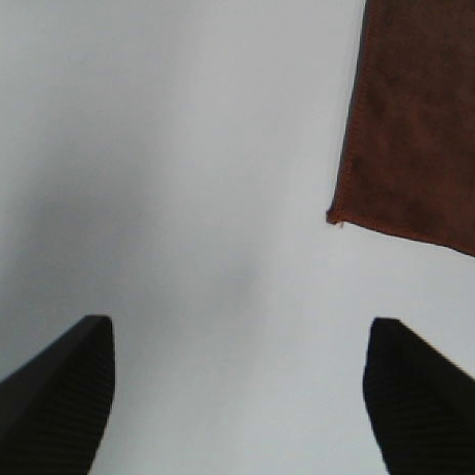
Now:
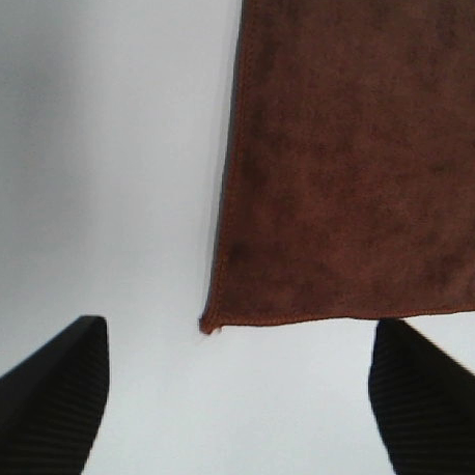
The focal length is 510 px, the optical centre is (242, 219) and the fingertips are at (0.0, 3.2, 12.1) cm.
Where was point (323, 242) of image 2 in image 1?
[429, 171]
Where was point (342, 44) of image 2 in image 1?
[446, 16]
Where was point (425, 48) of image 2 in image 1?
out of view
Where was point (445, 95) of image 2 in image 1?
out of view
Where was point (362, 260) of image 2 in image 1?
[463, 197]
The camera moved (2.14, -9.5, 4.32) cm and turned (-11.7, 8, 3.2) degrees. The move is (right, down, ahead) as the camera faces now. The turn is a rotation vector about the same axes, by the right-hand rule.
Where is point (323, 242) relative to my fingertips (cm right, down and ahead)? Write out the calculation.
Same point in image 1: (429, 171)
Lens distortion: small
With the camera's turn undone = (429, 171) rotated by (11.7, -8, -3.2) degrees = (352, 58)
Parallax in y = 58 − 242 = -184 px
Pixels from centre = 58 − 219 = -161 px
Depth = (focal length × move down − pixels from centre × move ahead) ÷ parallax = (510 × (-9.5) − (-161) × 4.32) ÷ (-184) = (-4845 − (-695.52)) ÷ (-184) = -4149.48 ÷ (-184) = 22.6 cm
Right of the camera = (x − centre x) × depth ÷ focal length = (323 − 242) × 22.6 ÷ 510 = 3.6 cm
Down from the camera = (y − centre y) × depth ÷ focal length = (242 − 219) × 22.6 ÷ 510 = 1.0 cm
From the fingertips = (right, down, depth) − fingertips = (3.6, 1.0, 22.6) − (0.0, 3.2, 12.1) = (3.6, -2.2, 10.5) cm
Between the fingers? no
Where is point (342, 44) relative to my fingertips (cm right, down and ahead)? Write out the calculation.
Same point in image 1: (446, 16)
Lens distortion: small
With the camera's turn undone = (446, 16) rotated by (11.7, -8, -3.2) degrees = (370, -115)
Parallax in y = -115 − 44 = -159 px
Pixels from centre = -115 − 219 = -334 px
Depth = (focal length × move down − pixels from centre × move ahead) ÷ parallax = (510 × (-9.5) − (-334) × 4.32) ÷ (-159) = (-4845 − (-1442.88)) ÷ (-159) = -3402.12 ÷ (-159) = 21.4 cm
Right of the camera = (x − centre x) × depth ÷ focal length = (342 − 242) × 21.4 ÷ 510 = 4.2 cm
Down from the camera = (y − centre y) × depth ÷ focal length = (44 − 219) × 21.4 ÷ 510 = -7.3 cm
From the fingertips = (right, down, depth) − fingertips = (4.2, -7.3, 21.4) − (0.0, 3.2, 12.1) = (4.2, -10.5, 9.3) cm
Between the fingers? no
